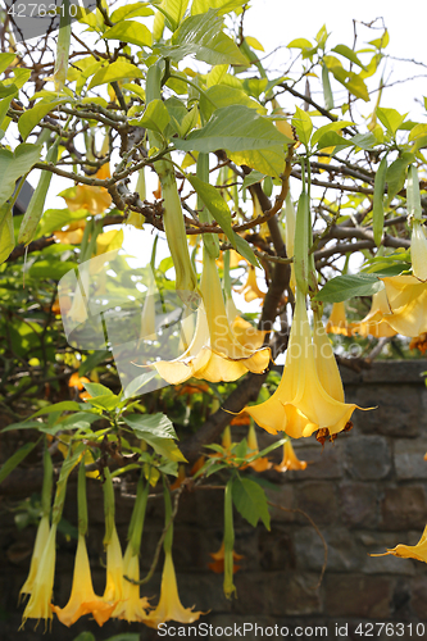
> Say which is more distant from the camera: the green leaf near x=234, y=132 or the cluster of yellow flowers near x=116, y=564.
The cluster of yellow flowers is farther.
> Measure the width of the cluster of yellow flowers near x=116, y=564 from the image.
Close to 0.31 m.
